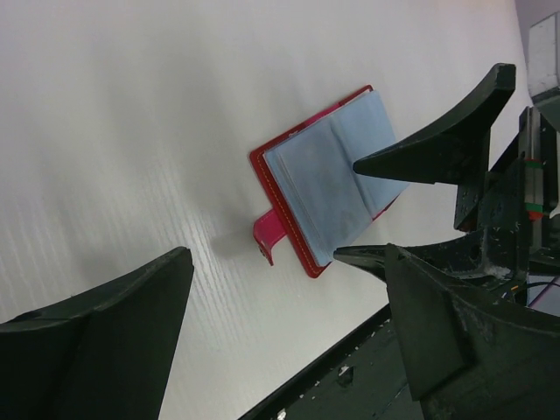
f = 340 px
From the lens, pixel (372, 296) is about 29.8 centimetres away.
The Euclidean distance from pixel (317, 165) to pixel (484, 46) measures 39.9 centimetres.
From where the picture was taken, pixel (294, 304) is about 24.4 centimetres away.
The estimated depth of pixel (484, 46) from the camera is 48.1 centimetres.
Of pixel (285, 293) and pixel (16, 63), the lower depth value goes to pixel (16, 63).
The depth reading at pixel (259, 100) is 23.6 centimetres.
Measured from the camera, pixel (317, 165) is 25.4 centimetres away.
